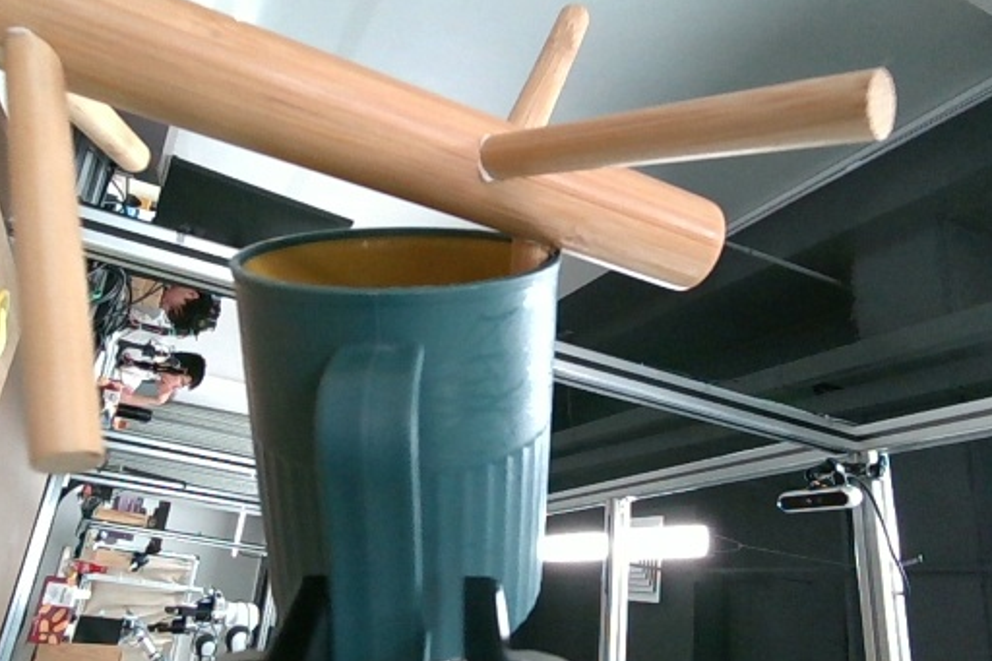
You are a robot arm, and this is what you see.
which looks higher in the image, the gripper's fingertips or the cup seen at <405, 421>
the cup seen at <405, 421>

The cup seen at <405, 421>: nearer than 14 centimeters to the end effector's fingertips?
yes

